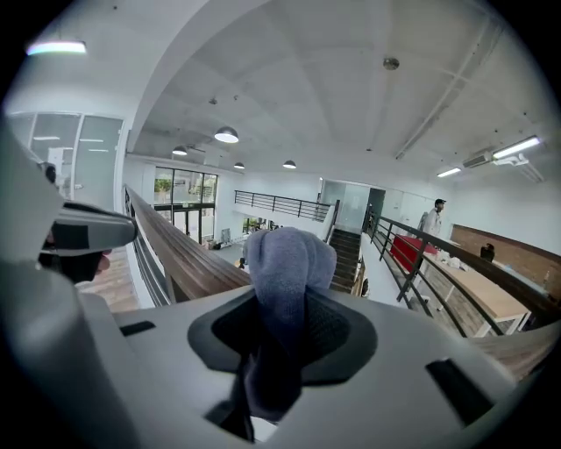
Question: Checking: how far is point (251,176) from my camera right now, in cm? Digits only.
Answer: 853.8

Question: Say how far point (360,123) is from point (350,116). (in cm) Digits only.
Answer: 49.0

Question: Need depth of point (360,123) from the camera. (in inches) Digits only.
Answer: 128.7

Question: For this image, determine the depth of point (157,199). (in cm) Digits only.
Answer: 579.0

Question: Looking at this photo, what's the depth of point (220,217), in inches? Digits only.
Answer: 348.6

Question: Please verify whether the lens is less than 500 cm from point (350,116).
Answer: Yes

